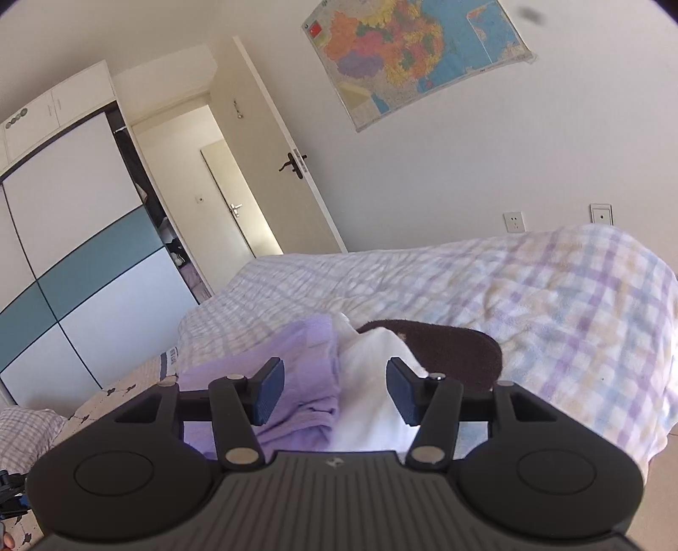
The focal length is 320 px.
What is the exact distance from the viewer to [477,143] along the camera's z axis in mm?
1021

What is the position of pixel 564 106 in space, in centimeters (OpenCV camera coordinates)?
(72.0, -56.8, 66.6)

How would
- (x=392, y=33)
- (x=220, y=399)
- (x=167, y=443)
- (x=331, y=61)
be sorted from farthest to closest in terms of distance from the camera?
(x=331, y=61) > (x=392, y=33) > (x=220, y=399) > (x=167, y=443)

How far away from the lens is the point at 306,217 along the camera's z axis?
2078mm

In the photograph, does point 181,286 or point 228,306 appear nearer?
point 228,306

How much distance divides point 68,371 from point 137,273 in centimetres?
80.5

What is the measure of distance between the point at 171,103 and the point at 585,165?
272.9cm

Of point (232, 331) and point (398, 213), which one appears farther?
point (398, 213)

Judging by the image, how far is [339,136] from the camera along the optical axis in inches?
62.29

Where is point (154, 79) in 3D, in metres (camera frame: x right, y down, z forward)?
(-1.495, -1.722, 1.875)

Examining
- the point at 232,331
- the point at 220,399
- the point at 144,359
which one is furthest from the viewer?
the point at 144,359

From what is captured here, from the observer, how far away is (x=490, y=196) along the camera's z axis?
1108mm

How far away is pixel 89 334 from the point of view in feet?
4.772

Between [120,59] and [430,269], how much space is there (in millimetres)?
2850

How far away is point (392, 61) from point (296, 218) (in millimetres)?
1314

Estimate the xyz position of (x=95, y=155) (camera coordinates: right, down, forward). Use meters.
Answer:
(-1.461, -0.807, 1.394)

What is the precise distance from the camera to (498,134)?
36.46 inches

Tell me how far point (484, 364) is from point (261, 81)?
6.671 feet

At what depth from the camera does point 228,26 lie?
5.395 ft

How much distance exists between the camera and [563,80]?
2.009 feet

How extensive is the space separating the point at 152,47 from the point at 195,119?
1.323 meters

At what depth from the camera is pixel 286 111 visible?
1774 mm

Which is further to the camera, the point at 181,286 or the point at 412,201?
the point at 181,286
